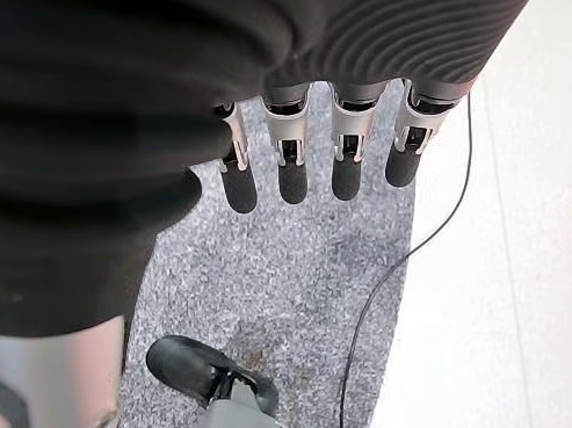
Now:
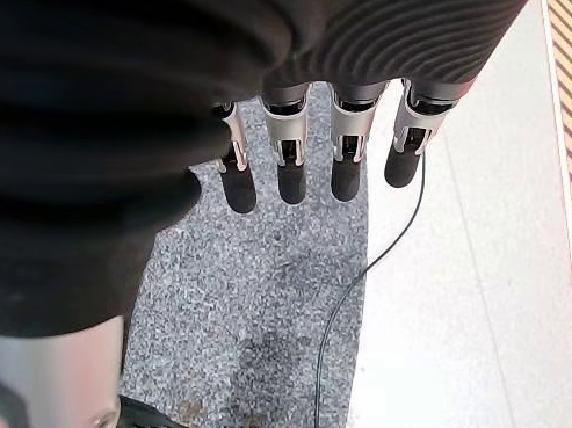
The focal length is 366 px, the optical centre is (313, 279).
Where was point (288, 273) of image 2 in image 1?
[339, 250]
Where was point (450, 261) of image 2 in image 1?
[485, 252]
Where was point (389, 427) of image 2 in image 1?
[418, 391]
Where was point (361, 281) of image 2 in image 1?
[404, 263]
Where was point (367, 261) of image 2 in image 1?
[410, 246]
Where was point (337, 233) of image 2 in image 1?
[385, 218]
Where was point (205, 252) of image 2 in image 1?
[269, 225]
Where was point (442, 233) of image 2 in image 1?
[480, 226]
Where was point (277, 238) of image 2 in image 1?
[332, 217]
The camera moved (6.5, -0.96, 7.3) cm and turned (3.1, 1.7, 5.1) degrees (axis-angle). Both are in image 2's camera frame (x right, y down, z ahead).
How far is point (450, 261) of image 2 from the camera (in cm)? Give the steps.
Match in image 1: (485, 252)
Lens distortion: small
With the camera's turn undone = (485, 252) rotated by (-3.1, -1.7, -5.1) degrees = (469, 258)
Shift in x = 469 - 450 = 19 px
Pixels from centre = 469 - 313 = 156 px
Depth = (focal length × move right - pixels from centre × move ahead) / shift = (366 × 6.5 - 156 × 7.3) / 19 = (2379 - 1138.8) / 19 = 1240.2 / 19 = 65.3 cm
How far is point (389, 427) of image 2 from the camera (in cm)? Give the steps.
Match in image 1: (418, 391)
Lens distortion: small
With the camera's turn undone = (418, 391) rotated by (-3.1, -1.7, -5.1) degrees = (419, 402)
Shift in x = 419 - 389 = 30 px
Pixels from centre = 419 - 313 = 106 px
Depth = (focal length × move right - pixels from centre × move ahead) / shift = (366 × 6.5 - 106 × 7.3) / 30 = (2379 - 773.8) / 30 = 1605.2 / 30 = 53.5 cm
